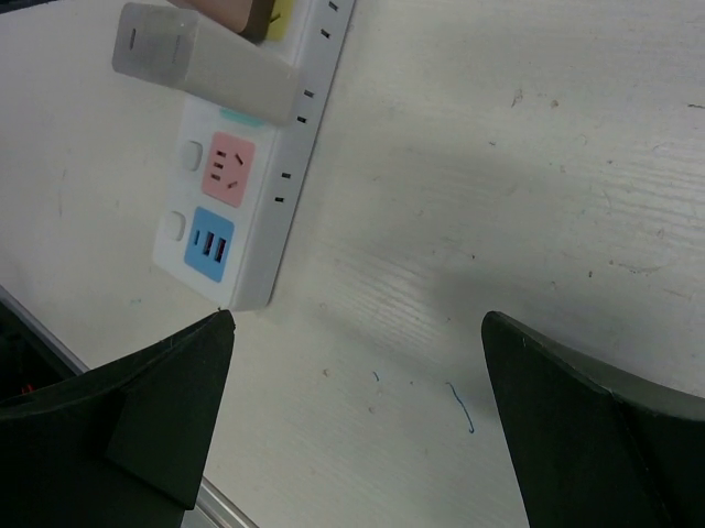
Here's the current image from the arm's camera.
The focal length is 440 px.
Q1. Range to pixel (x=282, y=371), in mm? No need to be exact. Number only.
A1. 249

Q2. Range to pixel (x=53, y=273), in mm? No need to be exact. Number only.
A2. 405

Q3. Range to pixel (x=351, y=76), in mm? No need to be exact. Number only.
A3. 220

Q4. Range to pixel (x=336, y=420), in mm? No need to be exact. Number only.
A4. 229

Q5. Range to pixel (x=215, y=314), in mm? No need to be exact. Number only.
A5. 138

